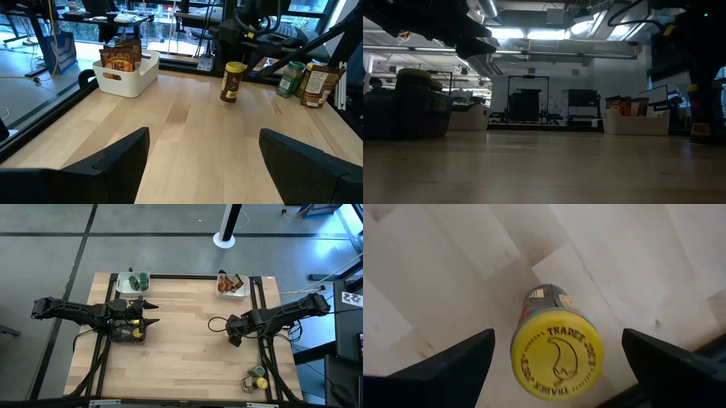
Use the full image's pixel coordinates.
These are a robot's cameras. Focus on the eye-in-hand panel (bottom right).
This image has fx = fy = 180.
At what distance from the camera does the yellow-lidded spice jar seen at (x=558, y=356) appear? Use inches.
3.6 inches
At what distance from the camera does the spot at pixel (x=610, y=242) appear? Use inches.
7.2 inches
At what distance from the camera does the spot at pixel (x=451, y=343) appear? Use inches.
8.2 inches
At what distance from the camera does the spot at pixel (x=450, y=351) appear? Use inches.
2.9 inches
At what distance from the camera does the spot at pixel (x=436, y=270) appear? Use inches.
7.3 inches
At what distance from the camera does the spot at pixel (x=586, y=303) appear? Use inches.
7.8 inches
